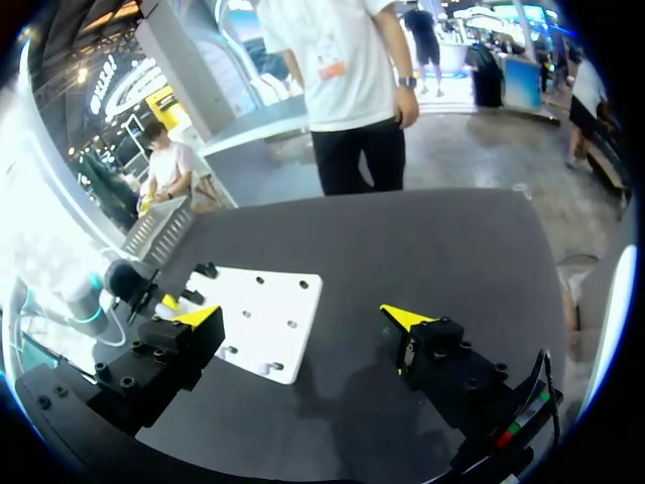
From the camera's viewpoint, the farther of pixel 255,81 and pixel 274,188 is pixel 255,81.
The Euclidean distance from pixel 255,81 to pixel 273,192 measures 2.2 m.
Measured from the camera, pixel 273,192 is 2.0 m away.
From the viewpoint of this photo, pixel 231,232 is 0.5 m away.
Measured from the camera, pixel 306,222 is 0.4 m away.
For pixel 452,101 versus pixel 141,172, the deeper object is pixel 141,172.
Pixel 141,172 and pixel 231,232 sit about 6.0 m from each other.
